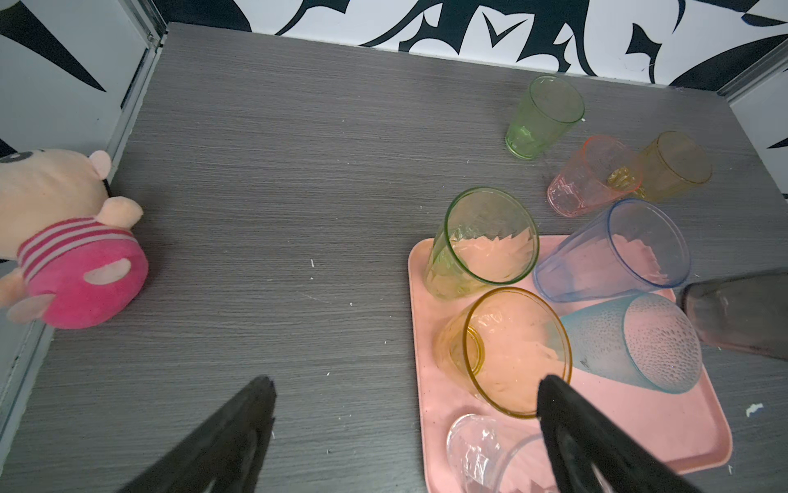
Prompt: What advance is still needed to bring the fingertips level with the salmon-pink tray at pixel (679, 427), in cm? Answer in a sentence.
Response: For the fingertips to be even with the salmon-pink tray at pixel (679, 427), the arm must advance 13.5 cm.

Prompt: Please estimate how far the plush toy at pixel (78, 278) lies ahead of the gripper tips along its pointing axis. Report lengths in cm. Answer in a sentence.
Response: The plush toy at pixel (78, 278) lies ahead of the gripper tips, along the gripper axis, by 13.5 cm.

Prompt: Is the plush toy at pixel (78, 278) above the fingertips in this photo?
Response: Yes.

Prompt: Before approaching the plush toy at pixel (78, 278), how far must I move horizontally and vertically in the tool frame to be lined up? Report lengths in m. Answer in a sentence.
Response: It's 0.273 m to the left and 0.046 m down in the gripper's frame.

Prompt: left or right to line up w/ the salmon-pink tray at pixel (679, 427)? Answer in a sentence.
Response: Aligning the TCP with the salmon-pink tray at pixel (679, 427) requires a shift to the right.

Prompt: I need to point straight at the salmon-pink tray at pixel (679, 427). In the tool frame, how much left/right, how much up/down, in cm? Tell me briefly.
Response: You'd move 33.9 cm to the right and 25.5 cm down.

